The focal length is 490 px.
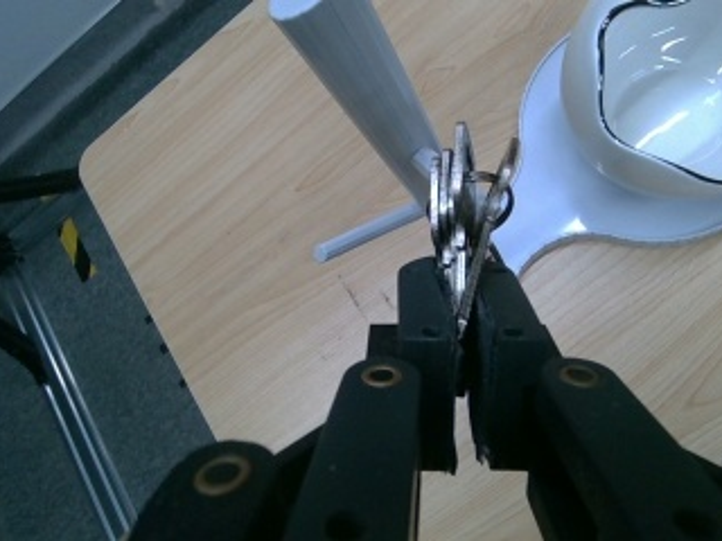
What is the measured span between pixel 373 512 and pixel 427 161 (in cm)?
12.5

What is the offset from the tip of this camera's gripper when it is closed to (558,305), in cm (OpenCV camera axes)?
(11.1, 1.5, 20.0)

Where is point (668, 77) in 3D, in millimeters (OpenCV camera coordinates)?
(198, -124, 297)

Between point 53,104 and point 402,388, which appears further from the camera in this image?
point 53,104

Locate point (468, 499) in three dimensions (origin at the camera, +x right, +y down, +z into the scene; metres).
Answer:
(0.069, 0.147, 0.309)

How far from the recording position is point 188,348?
401mm

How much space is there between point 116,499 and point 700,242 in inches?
49.17

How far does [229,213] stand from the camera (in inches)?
16.26

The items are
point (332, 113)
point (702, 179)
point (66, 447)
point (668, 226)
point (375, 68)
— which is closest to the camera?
point (375, 68)

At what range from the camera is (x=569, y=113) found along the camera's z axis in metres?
0.263

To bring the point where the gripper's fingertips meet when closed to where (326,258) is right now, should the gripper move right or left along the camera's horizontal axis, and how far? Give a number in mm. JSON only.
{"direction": "left", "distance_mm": 33}

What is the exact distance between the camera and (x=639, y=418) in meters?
0.060

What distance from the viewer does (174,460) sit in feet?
3.604

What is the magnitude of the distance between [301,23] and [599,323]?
272 millimetres

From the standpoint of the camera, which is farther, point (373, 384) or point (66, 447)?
point (66, 447)

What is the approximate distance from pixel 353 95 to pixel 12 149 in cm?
160.1

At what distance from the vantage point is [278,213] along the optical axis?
397mm

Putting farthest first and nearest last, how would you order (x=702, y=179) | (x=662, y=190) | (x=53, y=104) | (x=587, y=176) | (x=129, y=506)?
(x=53, y=104) > (x=129, y=506) > (x=587, y=176) > (x=662, y=190) > (x=702, y=179)

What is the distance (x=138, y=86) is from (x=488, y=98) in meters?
1.221

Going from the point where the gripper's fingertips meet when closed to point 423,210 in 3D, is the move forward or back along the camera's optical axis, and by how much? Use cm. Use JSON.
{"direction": "forward", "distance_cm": 9.8}

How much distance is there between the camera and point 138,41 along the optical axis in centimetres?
134.6

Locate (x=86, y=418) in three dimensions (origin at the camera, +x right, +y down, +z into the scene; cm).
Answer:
(-63.9, 34.6, 119.8)

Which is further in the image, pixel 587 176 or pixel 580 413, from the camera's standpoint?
pixel 587 176

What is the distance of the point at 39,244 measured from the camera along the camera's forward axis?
135.0 cm

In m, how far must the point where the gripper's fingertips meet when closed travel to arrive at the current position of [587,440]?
0.057

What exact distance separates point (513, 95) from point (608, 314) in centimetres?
17.1

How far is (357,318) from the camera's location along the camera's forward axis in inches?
14.09
